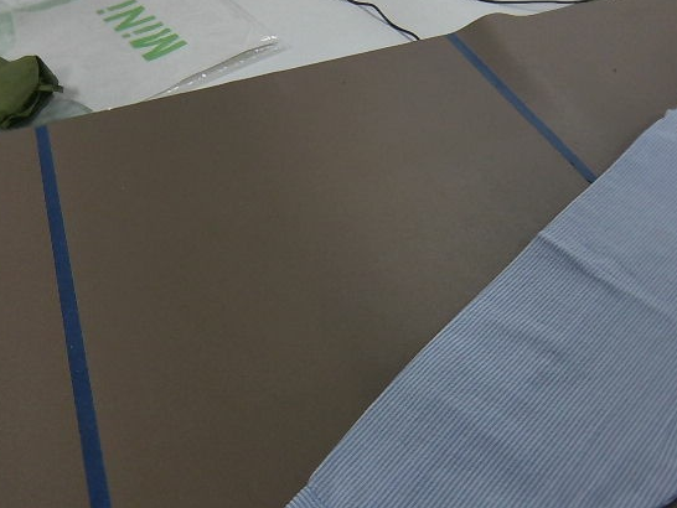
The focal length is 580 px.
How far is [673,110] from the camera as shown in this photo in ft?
1.705

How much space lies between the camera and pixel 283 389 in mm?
345

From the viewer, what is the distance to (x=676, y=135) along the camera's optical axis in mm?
498

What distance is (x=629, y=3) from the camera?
0.646 metres

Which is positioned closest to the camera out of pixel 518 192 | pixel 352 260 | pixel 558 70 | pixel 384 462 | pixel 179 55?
pixel 384 462

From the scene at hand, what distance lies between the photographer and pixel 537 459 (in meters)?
0.318

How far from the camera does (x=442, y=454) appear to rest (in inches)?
12.50

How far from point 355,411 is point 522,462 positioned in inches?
3.83

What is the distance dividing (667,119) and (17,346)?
21.38 inches

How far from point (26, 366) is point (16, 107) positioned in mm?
378

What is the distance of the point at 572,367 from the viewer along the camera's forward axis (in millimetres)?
357

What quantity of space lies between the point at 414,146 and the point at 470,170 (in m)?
0.052

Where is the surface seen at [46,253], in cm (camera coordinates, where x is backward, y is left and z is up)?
(-40.8, 20.6, 0.0)

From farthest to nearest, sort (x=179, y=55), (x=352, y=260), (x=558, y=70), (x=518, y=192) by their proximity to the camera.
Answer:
(x=179, y=55)
(x=558, y=70)
(x=518, y=192)
(x=352, y=260)

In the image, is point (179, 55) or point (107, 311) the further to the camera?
point (179, 55)

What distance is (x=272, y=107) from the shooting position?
1.699 ft

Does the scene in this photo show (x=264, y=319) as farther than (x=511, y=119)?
No

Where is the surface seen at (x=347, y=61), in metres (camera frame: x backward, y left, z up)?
(-0.566, -0.009, 0.187)

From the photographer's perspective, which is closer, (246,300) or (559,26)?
(246,300)

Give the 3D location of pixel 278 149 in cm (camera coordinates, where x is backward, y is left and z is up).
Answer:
(-48.3, 5.0, 8.7)

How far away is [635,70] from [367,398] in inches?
17.30

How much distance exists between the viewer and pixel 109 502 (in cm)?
30.1

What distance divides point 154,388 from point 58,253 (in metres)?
0.136
